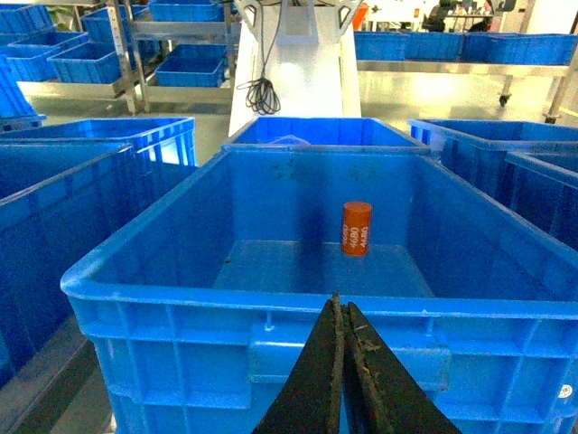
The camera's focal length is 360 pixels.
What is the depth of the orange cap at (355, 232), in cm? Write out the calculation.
Physical size ≈ 8.5 cm
Edge pixels: (354, 255), (358, 202)
Apparent size = √((358 − 354)² + (255 − 202)²) = 53 px
Distance from the camera = focal length × physical size / apparent size = 360 × 8.5 / 53 = 57.7 cm
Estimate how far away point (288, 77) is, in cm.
130.6
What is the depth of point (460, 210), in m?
0.409
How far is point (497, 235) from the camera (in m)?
0.328
